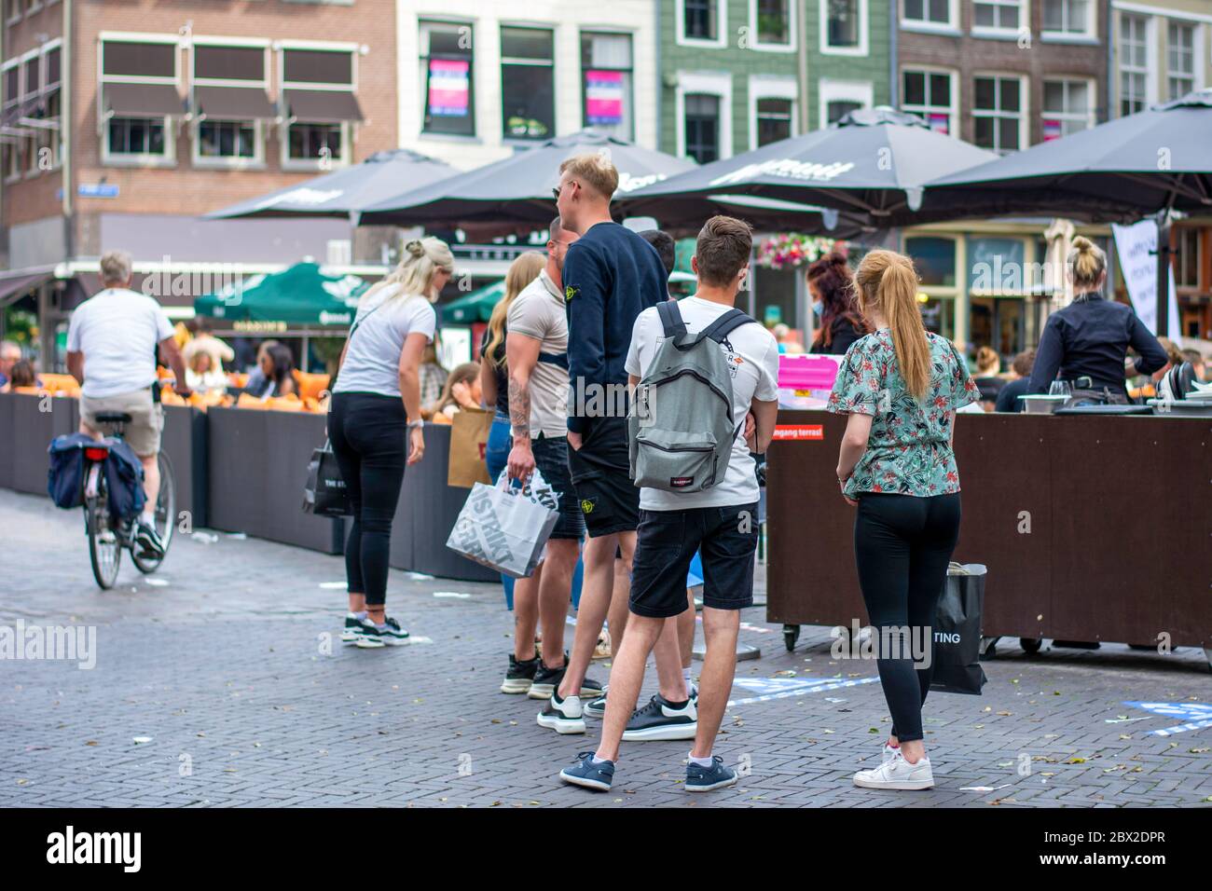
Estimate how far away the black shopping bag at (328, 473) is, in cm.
900.8
